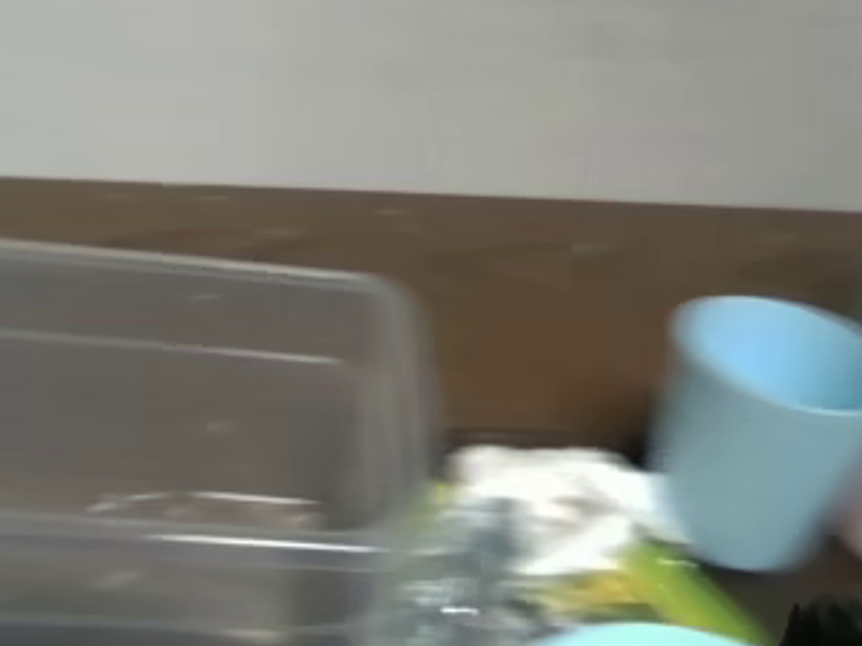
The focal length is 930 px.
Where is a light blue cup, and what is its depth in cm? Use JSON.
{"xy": [778, 405], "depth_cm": 29.4}
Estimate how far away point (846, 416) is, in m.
0.293
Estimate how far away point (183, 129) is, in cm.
59.1
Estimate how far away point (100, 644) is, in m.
0.227
